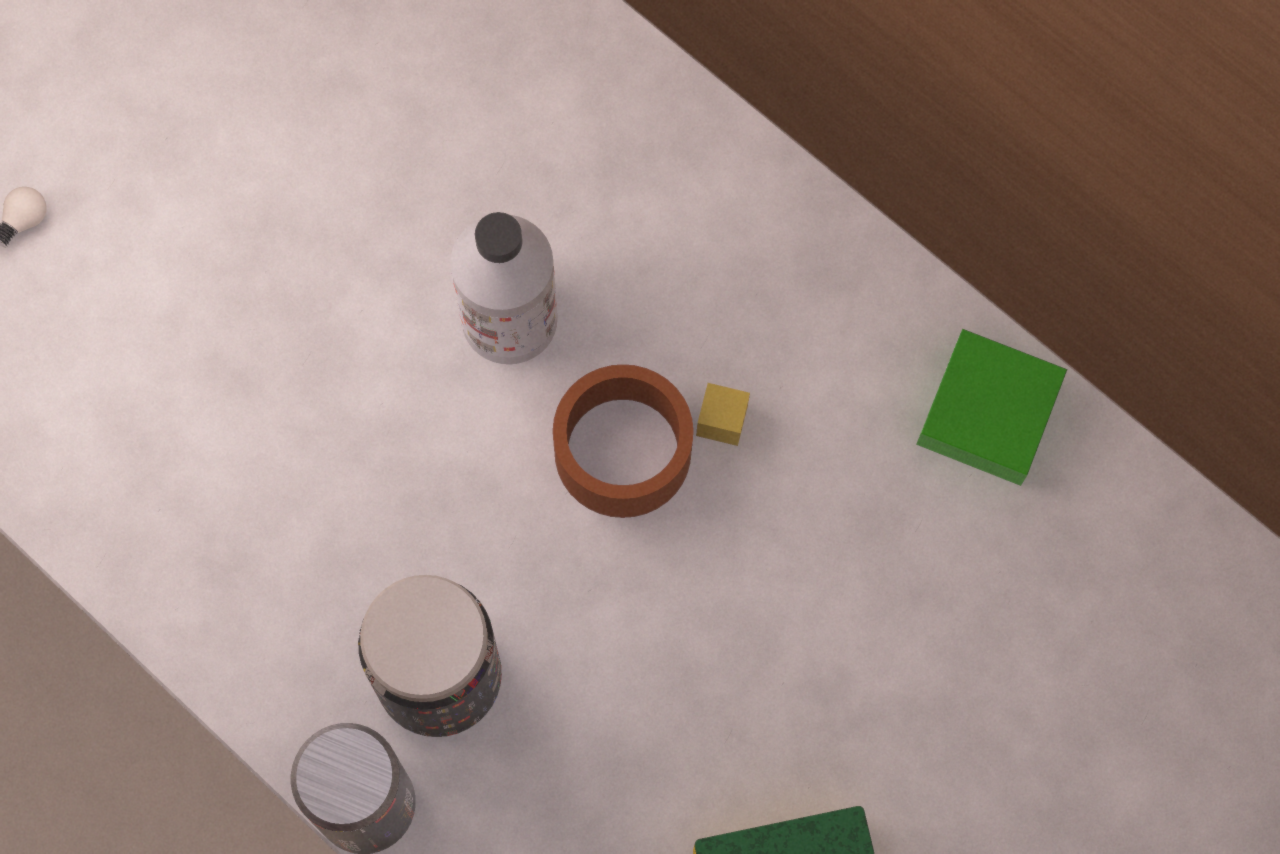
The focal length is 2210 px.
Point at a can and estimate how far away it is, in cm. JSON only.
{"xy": [353, 788], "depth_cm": 133.5}
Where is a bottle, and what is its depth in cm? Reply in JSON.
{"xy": [505, 288], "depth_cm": 143.5}
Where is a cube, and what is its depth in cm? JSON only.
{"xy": [722, 414], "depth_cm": 150.6}
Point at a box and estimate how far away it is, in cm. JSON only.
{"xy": [992, 407], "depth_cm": 151.3}
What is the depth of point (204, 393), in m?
1.539
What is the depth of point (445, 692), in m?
1.350
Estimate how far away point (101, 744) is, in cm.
235.2
